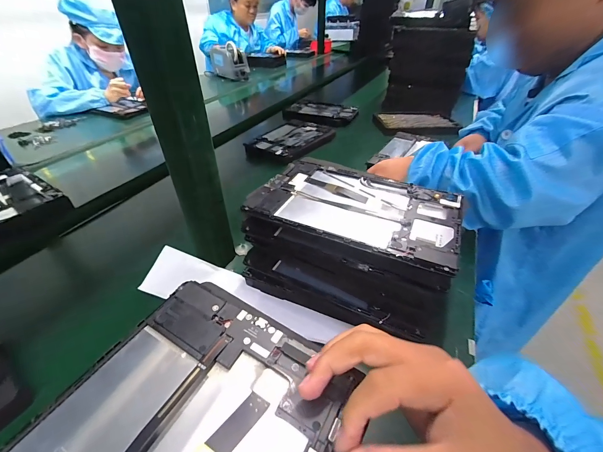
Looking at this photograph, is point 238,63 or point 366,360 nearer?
point 366,360

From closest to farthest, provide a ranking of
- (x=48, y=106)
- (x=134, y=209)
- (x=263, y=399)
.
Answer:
(x=263, y=399) → (x=134, y=209) → (x=48, y=106)

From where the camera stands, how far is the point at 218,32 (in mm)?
1653

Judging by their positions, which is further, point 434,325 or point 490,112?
point 490,112

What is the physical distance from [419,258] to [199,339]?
204mm

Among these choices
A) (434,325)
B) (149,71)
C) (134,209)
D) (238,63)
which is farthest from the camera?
(238,63)

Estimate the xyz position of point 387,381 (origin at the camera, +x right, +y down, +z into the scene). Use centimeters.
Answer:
(4.3, 7.8, 14.0)

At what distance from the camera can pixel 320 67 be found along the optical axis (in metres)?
1.97

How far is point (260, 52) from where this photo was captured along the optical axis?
183.7cm

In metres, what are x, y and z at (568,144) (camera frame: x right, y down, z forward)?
(0.358, -0.109, 0.375)

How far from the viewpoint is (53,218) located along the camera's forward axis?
549 millimetres

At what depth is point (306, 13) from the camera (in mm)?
2187

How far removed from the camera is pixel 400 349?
157 millimetres

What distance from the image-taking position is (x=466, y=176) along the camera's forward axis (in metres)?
0.43

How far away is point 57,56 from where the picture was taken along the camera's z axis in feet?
3.52

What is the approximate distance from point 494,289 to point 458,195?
35.3cm

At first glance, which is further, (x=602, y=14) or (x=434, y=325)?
(x=602, y=14)

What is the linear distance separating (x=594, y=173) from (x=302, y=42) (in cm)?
245.2

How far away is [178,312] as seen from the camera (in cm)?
20.5

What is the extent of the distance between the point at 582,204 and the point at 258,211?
0.46 meters

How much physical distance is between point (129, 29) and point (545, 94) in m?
0.61

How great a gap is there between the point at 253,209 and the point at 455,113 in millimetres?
1112

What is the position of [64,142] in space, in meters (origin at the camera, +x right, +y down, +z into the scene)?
(-0.746, -0.262, 0.877)
